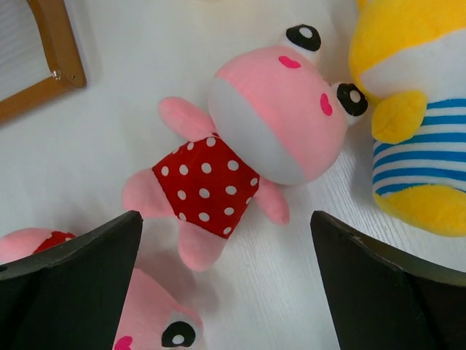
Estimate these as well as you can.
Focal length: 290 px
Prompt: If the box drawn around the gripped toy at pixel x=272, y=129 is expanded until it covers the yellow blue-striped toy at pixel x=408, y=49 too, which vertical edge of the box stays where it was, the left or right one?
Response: Left

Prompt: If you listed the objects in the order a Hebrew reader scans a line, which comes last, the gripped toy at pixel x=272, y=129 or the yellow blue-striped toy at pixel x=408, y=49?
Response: The gripped toy

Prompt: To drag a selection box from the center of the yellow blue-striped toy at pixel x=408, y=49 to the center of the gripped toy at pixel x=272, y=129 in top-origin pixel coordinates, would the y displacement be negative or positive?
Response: Positive

